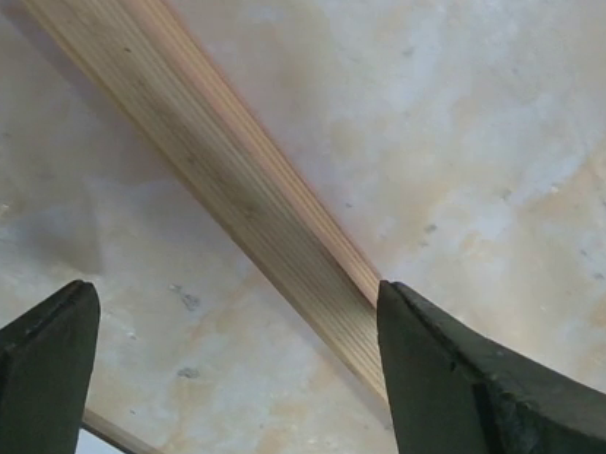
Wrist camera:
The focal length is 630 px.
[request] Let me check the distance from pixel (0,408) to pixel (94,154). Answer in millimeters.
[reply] Best guess: 70 millimeters.
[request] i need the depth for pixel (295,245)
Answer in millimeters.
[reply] Somewhere near 160 millimeters.
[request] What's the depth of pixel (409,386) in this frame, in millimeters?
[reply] 122 millimeters from the camera.
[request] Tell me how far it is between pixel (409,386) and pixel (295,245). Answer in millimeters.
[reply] It's about 51 millimeters.
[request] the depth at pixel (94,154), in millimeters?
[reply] The camera is 141 millimeters from pixel (94,154).
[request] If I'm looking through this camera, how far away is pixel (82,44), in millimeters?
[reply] Around 122 millimeters.
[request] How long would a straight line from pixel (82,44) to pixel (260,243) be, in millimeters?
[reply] Best guess: 63 millimeters.
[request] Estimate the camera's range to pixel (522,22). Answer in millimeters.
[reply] Looks like 155 millimeters.
